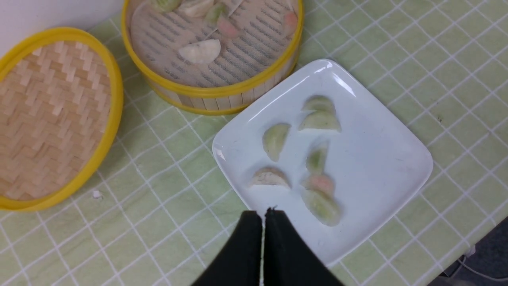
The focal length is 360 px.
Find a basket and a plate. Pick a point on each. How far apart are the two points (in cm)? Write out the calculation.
Basket: pixel (62, 91), depth ~ 51.2 cm
Plate: pixel (378, 166), depth ~ 49.1 cm
Gap in the image plane ~ 45.4 cm
Depth gap = 51.2 - 49.1 = 2.1 cm
Total distance = sqrt(gap in the image plane**2 + depth gap**2) = sqrt(45.4**2 + 2.1**2) = 45.4 cm
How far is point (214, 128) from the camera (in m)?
0.518
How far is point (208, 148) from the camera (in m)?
0.509
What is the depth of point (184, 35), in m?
0.531
